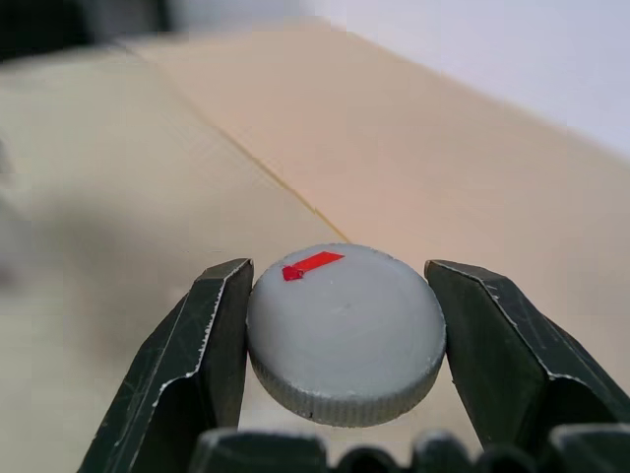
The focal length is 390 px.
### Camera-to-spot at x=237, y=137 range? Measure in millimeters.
About 460 millimetres.

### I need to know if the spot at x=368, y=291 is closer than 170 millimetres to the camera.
yes

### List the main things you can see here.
Dark gripper jaws, a round grey cap, a pale surface

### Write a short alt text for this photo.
A robot gripper holds a round grey cap with a red mark above a pale, blurry surface.

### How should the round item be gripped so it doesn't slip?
By its ridged sides, with even pressure

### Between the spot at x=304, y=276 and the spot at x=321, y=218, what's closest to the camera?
The closer one is the spot at x=304, y=276.

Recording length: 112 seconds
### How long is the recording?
112 seconds

